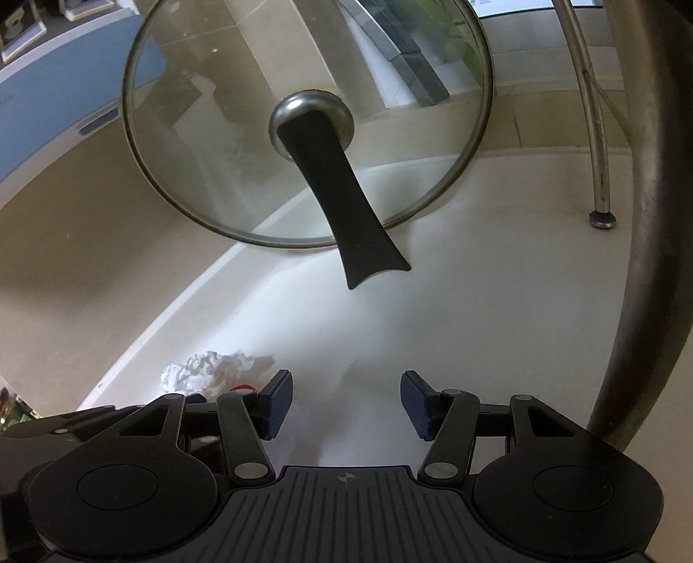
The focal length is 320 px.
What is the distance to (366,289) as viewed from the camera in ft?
0.953

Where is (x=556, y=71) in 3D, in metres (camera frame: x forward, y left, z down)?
(0.210, -0.216, -0.231)

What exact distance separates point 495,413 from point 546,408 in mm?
16

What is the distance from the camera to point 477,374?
0.577ft

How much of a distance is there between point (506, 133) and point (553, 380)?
24.6 centimetres

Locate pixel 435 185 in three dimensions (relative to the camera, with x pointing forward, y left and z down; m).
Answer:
(0.328, -0.100, -0.126)

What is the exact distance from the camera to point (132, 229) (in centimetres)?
27.2

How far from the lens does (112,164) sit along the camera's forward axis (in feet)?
0.795

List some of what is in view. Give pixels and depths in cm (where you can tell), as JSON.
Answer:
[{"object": "red cap", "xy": [244, 386]}, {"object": "thick curved metal tube", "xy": [640, 260]}, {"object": "paper wad", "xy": [203, 373], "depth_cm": 24.3}]

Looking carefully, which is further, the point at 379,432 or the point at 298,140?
the point at 298,140

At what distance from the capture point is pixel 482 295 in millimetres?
222

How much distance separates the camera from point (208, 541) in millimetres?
37

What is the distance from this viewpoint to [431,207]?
0.346m

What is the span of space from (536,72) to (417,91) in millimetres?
138

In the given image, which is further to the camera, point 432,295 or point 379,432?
point 432,295

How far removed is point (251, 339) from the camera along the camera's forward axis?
11.98 inches

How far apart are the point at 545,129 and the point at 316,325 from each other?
0.292 metres

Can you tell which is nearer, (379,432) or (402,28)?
(379,432)
